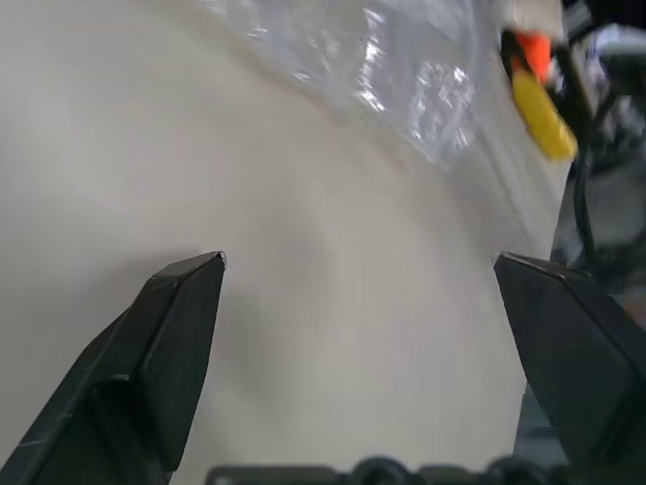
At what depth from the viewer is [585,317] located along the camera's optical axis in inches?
2.71

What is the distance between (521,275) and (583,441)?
0.036m

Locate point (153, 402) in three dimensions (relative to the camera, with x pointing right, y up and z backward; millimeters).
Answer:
(-26, -25, -63)

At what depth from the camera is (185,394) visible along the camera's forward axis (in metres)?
0.075

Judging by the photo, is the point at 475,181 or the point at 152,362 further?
the point at 475,181

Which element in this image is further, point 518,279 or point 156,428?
point 518,279

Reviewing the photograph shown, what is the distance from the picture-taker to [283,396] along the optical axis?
0.370 feet

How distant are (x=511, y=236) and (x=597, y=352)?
0.836ft

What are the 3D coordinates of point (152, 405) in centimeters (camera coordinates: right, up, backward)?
(-2.6, -2.5, -6.3)

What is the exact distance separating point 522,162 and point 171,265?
0.376 meters

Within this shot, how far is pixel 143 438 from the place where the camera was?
0.065 meters

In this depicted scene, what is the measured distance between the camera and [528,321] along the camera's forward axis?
0.088m

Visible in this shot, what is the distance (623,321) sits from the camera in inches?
2.61

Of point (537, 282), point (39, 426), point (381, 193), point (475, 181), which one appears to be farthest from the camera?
point (475, 181)

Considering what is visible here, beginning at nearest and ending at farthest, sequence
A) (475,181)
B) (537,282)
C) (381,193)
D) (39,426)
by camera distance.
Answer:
(39,426) → (537,282) → (381,193) → (475,181)

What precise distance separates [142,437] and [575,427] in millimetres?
73

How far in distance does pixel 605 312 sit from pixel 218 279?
0.077 meters

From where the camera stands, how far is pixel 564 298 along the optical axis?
75 millimetres

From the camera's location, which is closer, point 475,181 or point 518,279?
point 518,279

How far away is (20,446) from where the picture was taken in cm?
5.4

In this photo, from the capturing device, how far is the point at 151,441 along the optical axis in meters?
0.066

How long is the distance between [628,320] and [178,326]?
0.250 feet

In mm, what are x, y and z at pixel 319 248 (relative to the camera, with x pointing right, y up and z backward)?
(-1, -2, -147)
